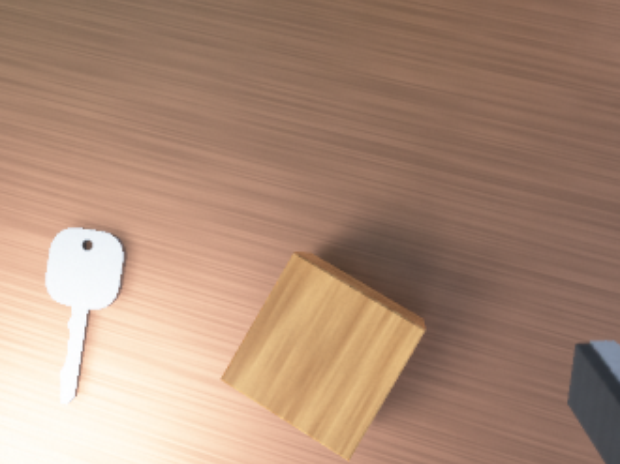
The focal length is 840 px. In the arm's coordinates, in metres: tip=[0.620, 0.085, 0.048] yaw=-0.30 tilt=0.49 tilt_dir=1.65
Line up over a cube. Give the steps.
Cube: pixel (324, 352)
Spot straight below the gripper: (328, 320)
Gap right in the image ≈ -0.002 m
Gap up in the image ≈ -0.009 m
Image right, in the arm's axes = (cos(yaw), sin(yaw)) = (cos(-0.30), sin(-0.30)) = (0.955, -0.296)
Image up, in the arm's axes = (-sin(yaw), cos(yaw)) = (0.296, 0.955)
Move = gap right × image right + gap up × image up = -0.002 × (0.955, -0.296) + (-0.009) × (0.296, 0.955) = (-0.005, -0.008) m
New position = tip + move = (0.620, 0.085) + (-0.005, -0.008) = (0.615, 0.077) m
Length of the move = √((-0.005)² + (-0.008)²) = 0.009 m
Lined up already (within 0.02 m)? 0.009 < 0.02, so yes
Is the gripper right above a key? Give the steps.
Key: pixel (83, 288)
Spot straight below the gripper: (328, 320)
Gap right in the image ≈ -0.086 m
Gap up in the image ≈ 0.009 m
Image right, in the arm's axes = (cos(yaw), sin(yaw)) = (cos(-0.30), sin(-0.30)) = (0.955, -0.296)
Image up, in the arm's axes = (-sin(yaw), cos(yaw)) = (0.296, 0.955)
Move = gap right × image right + gap up × image up = -0.086 × (0.955, -0.296) + 0.009 × (0.296, 0.955) = (-0.079, 0.034) m
New position = tip + move = (0.620, 0.085) + (-0.079, 0.034) = (0.541, 0.119) m
Length of the move = √((-0.079)² + 0.034²) = 0.086 m
Lined up (within 0.02 m)? 0.086 ≥ 0.02, so no
